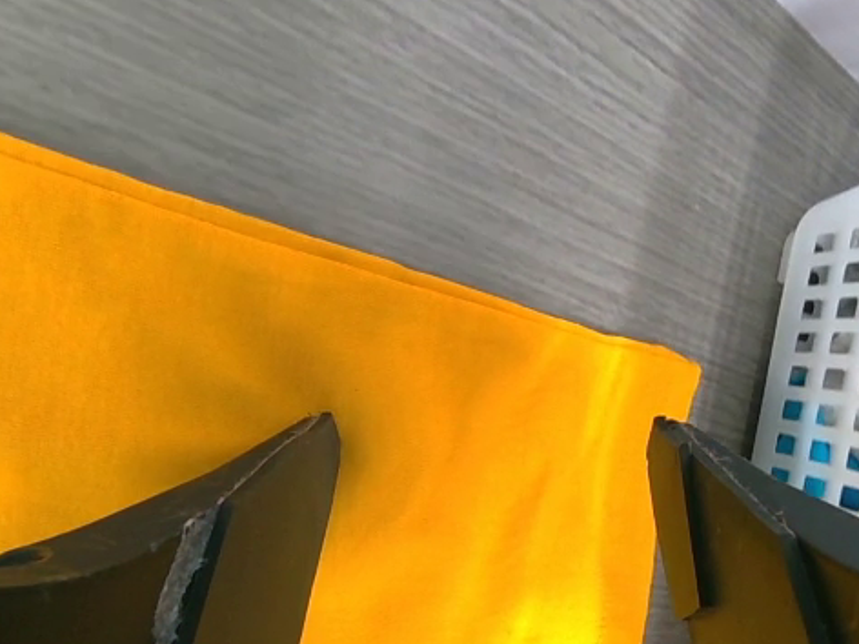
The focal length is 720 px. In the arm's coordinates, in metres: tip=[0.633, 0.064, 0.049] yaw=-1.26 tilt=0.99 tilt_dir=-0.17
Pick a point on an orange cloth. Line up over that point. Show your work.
Orange cloth: at (122, 332)
Going straight down, the gripper lands at: (439, 424)
Offset right in the image ≈ -0.065 m
Offset up in the image ≈ 0.022 m
Image right, in the arm's axes = (cos(yaw), sin(yaw)) = (cos(-1.26), sin(-1.26)) = (0.306, -0.952)
Image up, in the arm's axes = (-sin(yaw), cos(yaw)) = (0.952, 0.306)
Move = offset right × image right + offset up × image up = -0.065 × (0.306, -0.952) + 0.022 × (0.952, 0.306) = (0.001, 0.069) m
New position = tip + move = (0.633, 0.064) + (0.001, 0.069) = (0.634, 0.133) m
Length of the move = √(0.001² + 0.069²) = 0.069 m
Lined up to begin with (within 0.02 m)? 0.069 ≥ 0.02, so no
